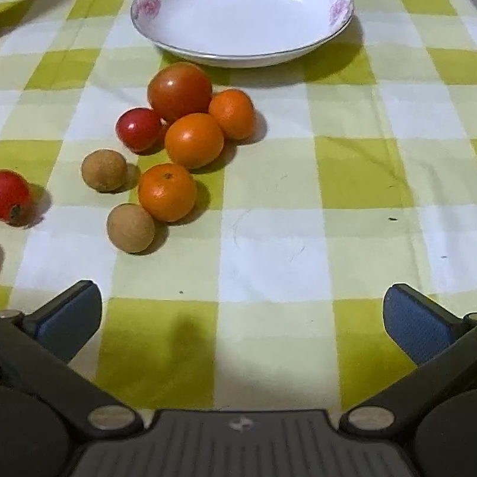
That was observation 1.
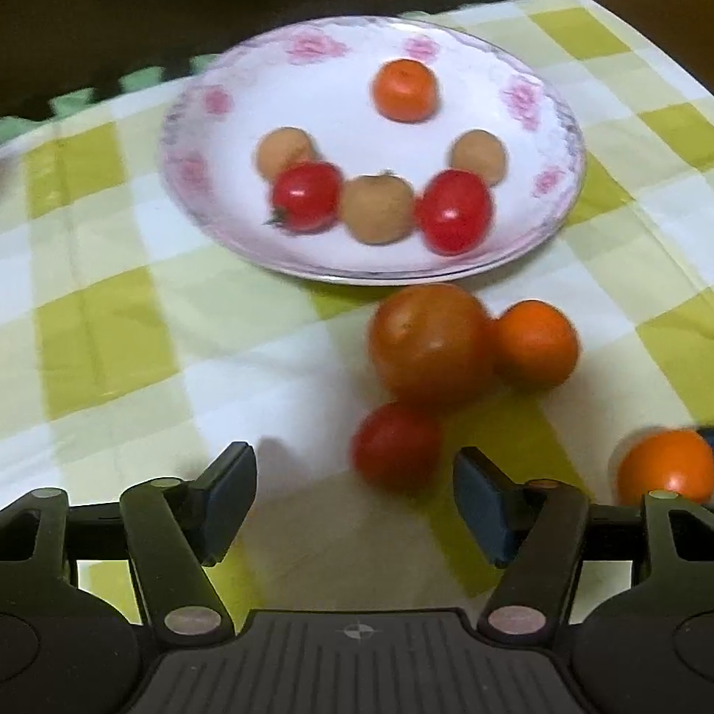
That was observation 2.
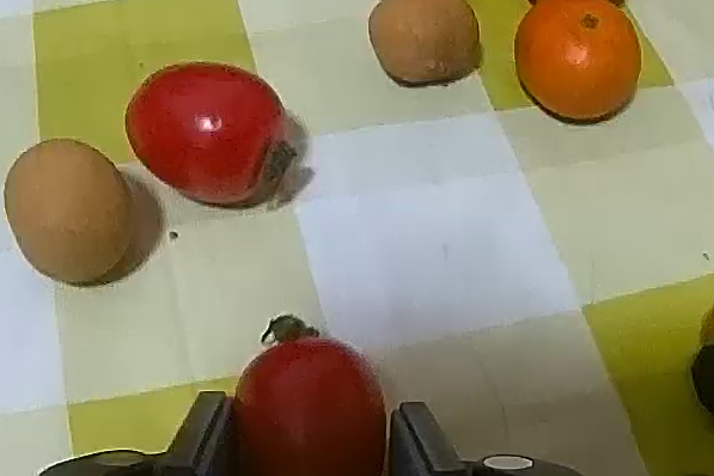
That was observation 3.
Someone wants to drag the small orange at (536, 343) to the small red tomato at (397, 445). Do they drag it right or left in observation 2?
left
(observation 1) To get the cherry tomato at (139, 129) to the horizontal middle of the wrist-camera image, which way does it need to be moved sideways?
right
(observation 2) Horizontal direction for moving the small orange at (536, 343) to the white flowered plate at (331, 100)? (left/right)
left
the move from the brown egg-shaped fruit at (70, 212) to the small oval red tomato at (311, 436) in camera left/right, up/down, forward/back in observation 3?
4.8 centimeters right, 3.7 centimeters down, 3.0 centimeters back
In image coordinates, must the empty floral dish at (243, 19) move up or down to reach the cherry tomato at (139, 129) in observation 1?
down
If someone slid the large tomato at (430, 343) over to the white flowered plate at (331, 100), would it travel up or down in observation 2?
up
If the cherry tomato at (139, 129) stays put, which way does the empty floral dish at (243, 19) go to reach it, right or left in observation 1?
left
